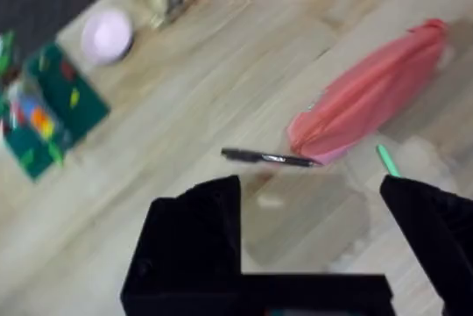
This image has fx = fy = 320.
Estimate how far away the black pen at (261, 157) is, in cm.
45.9
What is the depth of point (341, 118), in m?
0.388
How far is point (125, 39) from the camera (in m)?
0.499
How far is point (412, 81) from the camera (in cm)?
40.6
